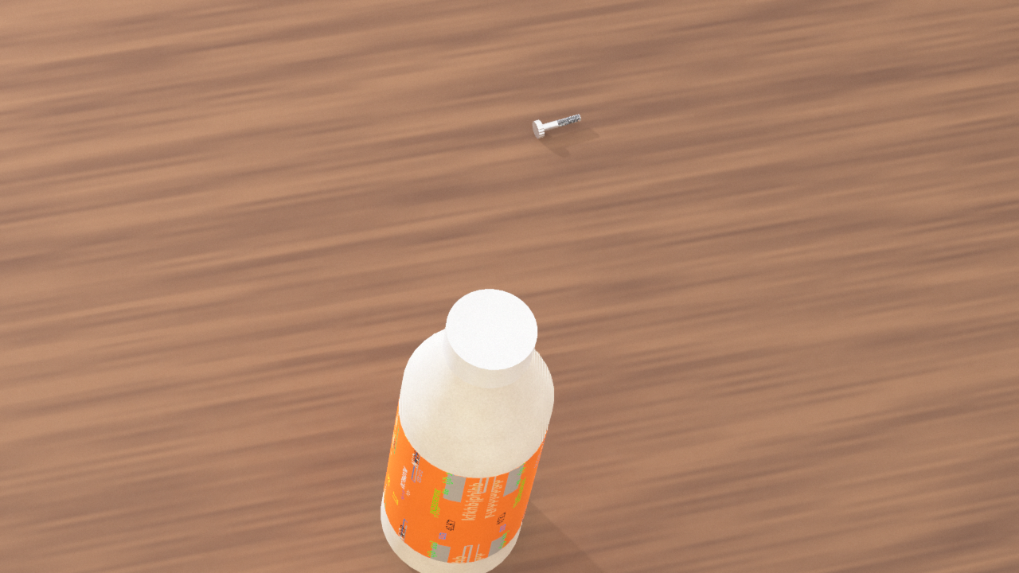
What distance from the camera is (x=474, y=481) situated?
3.295 feet

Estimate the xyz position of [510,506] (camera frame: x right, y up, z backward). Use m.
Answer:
(0.000, -0.077, -1.035)

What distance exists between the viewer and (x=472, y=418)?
0.980 metres

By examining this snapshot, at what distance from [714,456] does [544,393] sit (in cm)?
13.8

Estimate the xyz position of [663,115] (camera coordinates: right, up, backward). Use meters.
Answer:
(0.062, 0.068, -1.186)

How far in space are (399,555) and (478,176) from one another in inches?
6.60

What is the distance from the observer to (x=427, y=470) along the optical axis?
1008 mm

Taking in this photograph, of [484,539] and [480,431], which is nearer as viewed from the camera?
[480,431]

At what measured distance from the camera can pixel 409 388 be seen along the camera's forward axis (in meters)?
0.995

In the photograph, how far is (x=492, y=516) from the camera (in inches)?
40.69

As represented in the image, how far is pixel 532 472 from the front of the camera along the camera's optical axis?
1.029 m

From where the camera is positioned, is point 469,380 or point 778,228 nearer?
point 469,380

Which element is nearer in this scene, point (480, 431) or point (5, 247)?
point (480, 431)

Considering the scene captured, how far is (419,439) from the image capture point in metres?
0.997

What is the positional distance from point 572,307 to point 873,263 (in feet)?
0.402

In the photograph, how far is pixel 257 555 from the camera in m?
1.072

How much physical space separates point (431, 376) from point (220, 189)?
0.196 meters
